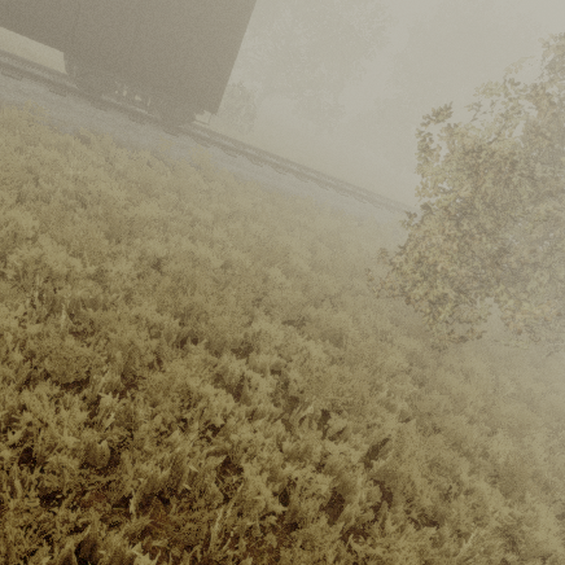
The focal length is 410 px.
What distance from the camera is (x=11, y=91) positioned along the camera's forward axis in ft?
34.0

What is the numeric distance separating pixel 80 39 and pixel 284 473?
1129 cm

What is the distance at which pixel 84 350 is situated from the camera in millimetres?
4539

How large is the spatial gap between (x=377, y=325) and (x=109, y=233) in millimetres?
5322

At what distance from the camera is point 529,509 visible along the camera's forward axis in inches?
201

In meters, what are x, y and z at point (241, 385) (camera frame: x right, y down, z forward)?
(-0.54, 1.38, 5.55)

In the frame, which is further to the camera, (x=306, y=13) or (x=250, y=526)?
(x=306, y=13)

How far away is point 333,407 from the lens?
18.5 feet

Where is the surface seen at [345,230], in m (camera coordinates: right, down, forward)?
(2.02, -1.67, 13.24)

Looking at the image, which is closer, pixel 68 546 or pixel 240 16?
pixel 68 546

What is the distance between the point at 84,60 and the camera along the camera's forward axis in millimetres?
10732

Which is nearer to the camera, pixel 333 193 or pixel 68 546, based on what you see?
pixel 68 546

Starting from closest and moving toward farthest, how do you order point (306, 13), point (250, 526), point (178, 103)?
point (250, 526)
point (178, 103)
point (306, 13)

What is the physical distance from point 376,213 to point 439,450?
13429 mm

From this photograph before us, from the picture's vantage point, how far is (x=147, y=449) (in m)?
3.80

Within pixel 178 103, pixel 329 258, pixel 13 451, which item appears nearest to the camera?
pixel 13 451

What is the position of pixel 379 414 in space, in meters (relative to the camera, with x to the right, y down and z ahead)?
(1.36, 1.85, 5.77)

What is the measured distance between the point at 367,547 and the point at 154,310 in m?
3.71

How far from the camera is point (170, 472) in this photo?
12.8 feet

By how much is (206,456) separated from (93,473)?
3.48ft

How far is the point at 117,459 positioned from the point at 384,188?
1039 inches

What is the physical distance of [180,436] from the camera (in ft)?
13.0

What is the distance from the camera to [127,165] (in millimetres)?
9885
